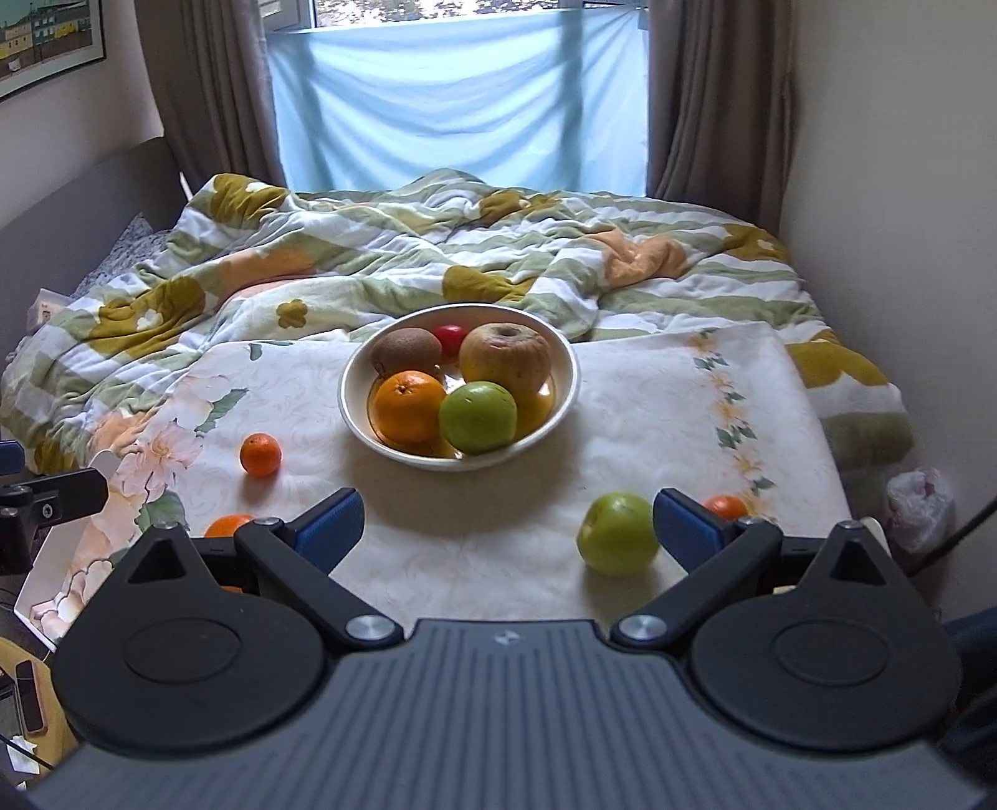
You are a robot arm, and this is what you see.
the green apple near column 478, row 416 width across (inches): 2.1
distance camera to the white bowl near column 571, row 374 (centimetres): 37.4
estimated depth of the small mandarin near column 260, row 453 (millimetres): 329
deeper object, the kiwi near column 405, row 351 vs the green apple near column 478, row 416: kiwi
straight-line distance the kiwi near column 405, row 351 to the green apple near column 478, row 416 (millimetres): 115
